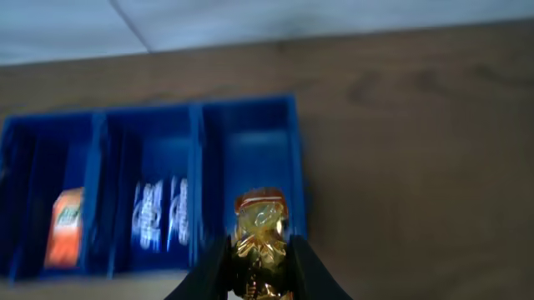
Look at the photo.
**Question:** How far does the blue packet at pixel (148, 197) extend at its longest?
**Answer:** 7.4 cm.

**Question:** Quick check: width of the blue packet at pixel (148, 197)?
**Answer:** 3.3 cm.

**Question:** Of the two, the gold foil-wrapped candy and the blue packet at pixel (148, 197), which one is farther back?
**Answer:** The blue packet.

